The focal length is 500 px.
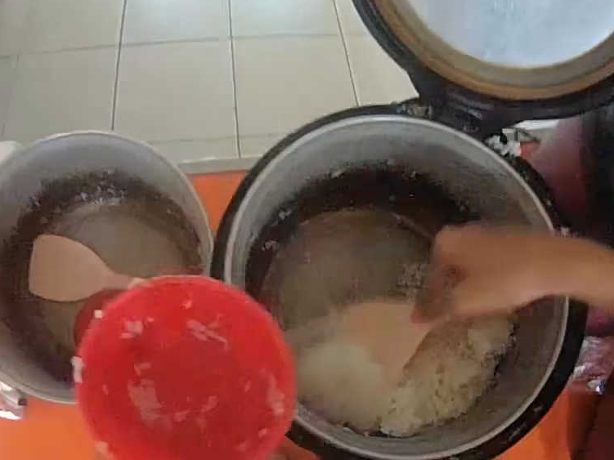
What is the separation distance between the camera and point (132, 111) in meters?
1.563

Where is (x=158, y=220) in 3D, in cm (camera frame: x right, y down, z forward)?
(-16.4, -0.8, 54.1)

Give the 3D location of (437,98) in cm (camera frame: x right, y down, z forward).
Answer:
(10.1, -9.8, 36.6)

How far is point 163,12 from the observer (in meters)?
1.682

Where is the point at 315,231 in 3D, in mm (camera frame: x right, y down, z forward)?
(7, 1, 449)

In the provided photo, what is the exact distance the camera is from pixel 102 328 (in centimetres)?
20.3

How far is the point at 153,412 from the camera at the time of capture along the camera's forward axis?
226mm

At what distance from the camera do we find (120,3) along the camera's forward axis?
166.7 centimetres

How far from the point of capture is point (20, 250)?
0.450 m

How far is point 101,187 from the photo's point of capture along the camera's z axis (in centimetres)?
51.4

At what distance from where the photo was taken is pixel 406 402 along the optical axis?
0.345 metres

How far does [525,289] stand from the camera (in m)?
0.285
